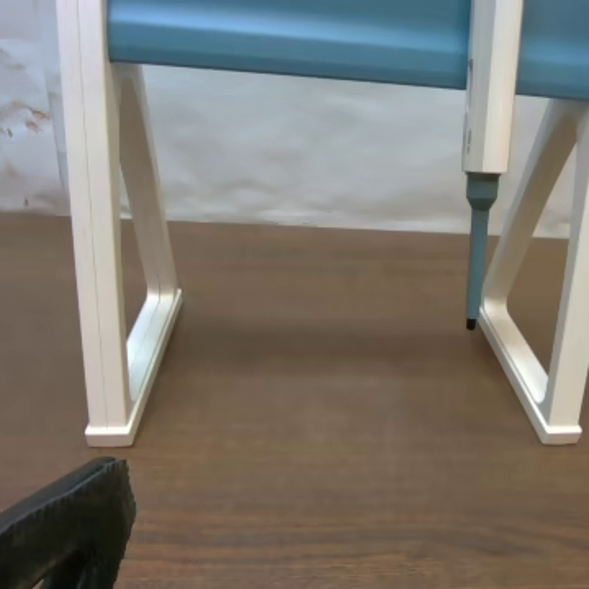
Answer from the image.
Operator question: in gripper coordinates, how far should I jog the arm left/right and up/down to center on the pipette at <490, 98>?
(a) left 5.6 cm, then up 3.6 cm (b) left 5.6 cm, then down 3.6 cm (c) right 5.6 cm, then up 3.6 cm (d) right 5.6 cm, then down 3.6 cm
c
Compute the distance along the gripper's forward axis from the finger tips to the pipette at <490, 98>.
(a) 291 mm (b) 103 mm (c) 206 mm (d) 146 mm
c
